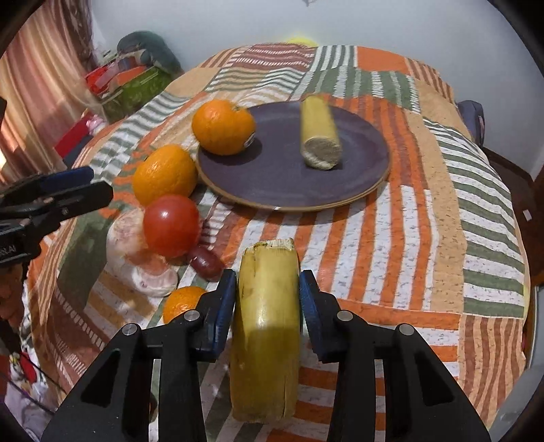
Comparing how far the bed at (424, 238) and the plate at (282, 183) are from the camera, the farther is the plate.
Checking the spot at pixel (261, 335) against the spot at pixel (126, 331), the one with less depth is the spot at pixel (126, 331).
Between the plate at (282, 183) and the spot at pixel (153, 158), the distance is 11.4 cm.
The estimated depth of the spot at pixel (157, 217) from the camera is 13.6 cm.
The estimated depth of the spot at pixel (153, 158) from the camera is 15.7 cm.
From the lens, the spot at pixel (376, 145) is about 17.8 cm away.
